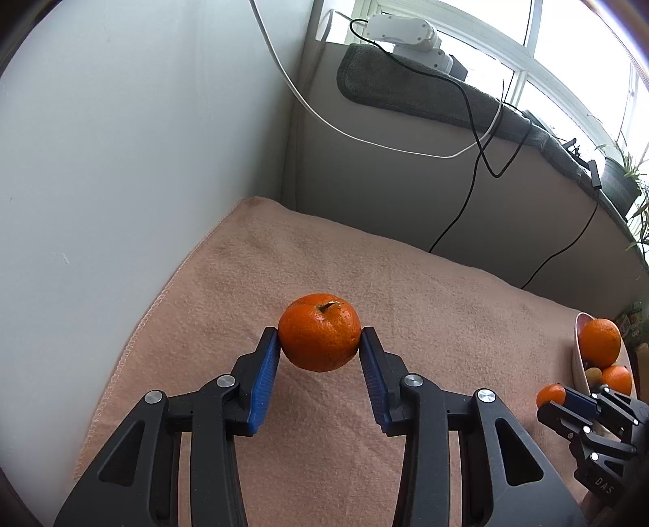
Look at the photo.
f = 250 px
the pink blanket seen at (406,292) further from lens than the mandarin seen at (319,331)
yes
whats closer to the camera the spot at (353,170) or the spot at (232,235)
the spot at (232,235)
In the actual world, the mandarin seen at (319,331) is how far from the spot at (232,235)?
roughly 134 millimetres
How long would a straight line from the spot at (283,309) to the pink blanket seen at (406,292) be?
roughly 102 millimetres
